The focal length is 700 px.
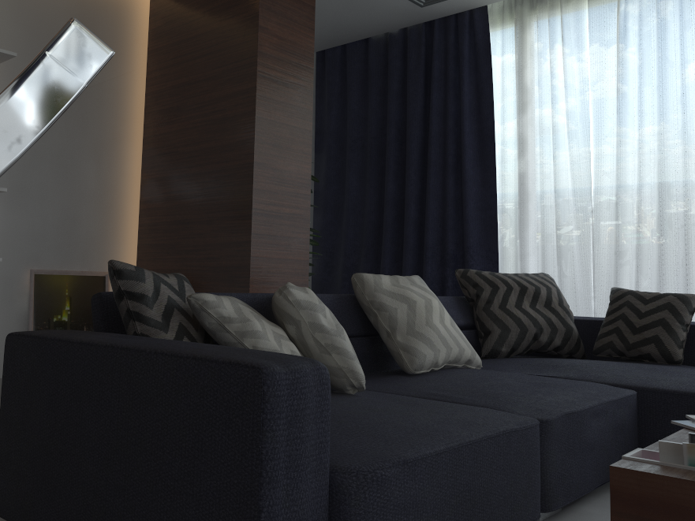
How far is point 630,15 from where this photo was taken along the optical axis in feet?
13.6

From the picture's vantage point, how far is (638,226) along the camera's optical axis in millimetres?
4062

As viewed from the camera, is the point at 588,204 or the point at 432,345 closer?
the point at 432,345

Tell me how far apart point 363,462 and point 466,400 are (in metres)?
0.83

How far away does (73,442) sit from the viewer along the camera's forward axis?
1596 mm

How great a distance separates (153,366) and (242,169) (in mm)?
2422

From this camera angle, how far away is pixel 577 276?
14.2ft

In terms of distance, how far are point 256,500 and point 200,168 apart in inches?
117

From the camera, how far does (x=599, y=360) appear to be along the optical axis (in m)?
3.33

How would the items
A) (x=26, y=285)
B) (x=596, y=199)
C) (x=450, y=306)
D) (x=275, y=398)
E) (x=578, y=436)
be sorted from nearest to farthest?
(x=275, y=398) → (x=578, y=436) → (x=450, y=306) → (x=26, y=285) → (x=596, y=199)

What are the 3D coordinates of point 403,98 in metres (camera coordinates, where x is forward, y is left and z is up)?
(5.12, -0.42, 1.20)

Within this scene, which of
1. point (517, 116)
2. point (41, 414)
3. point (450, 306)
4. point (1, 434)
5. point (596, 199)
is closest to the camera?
point (41, 414)

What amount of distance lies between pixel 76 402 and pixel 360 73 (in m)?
4.20

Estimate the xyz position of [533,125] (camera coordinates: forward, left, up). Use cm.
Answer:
(454, -122, 88)

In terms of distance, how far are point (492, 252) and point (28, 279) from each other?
112 inches

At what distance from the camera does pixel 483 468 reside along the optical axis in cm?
168

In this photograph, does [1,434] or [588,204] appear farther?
[588,204]

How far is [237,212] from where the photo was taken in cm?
374

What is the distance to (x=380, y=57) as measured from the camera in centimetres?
522

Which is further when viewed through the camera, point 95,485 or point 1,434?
point 1,434

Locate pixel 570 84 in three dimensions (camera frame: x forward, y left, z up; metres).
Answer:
(4.36, -1.40, 1.11)

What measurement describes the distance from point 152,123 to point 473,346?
239cm

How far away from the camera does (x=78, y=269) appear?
13.6ft
